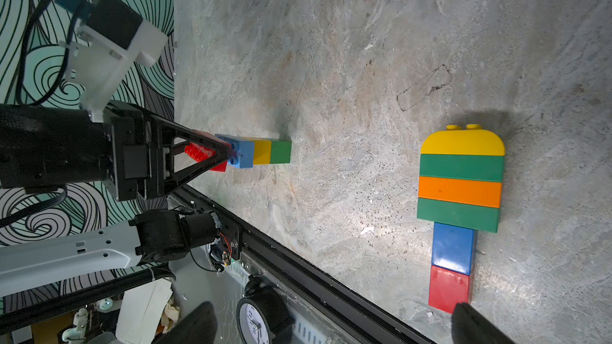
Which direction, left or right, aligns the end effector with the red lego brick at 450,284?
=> right
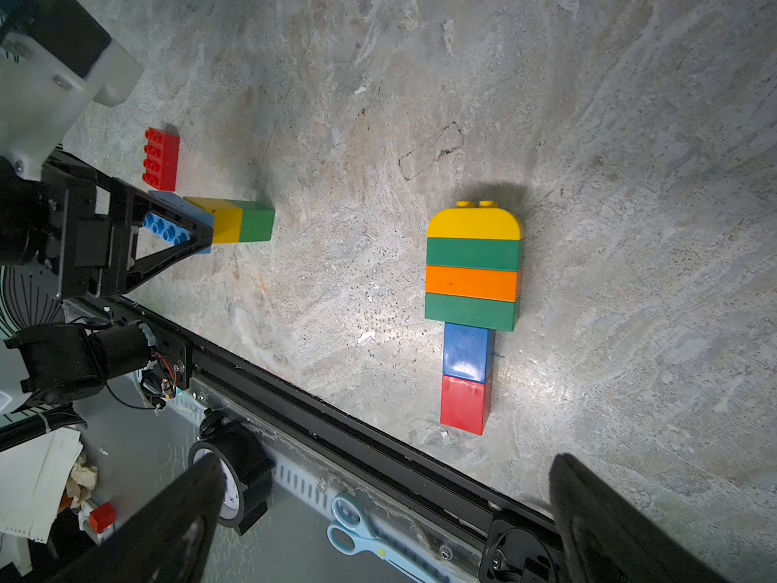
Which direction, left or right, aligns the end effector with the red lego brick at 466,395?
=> right
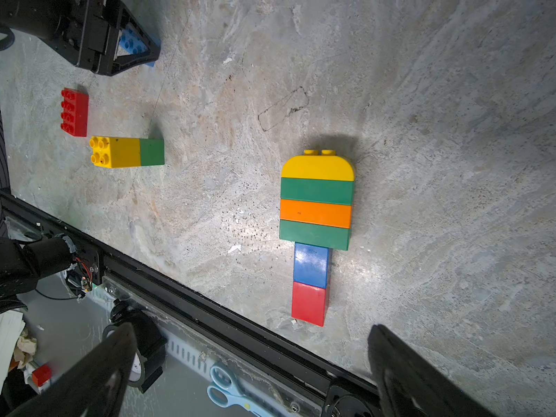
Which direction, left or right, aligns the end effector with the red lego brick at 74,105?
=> left
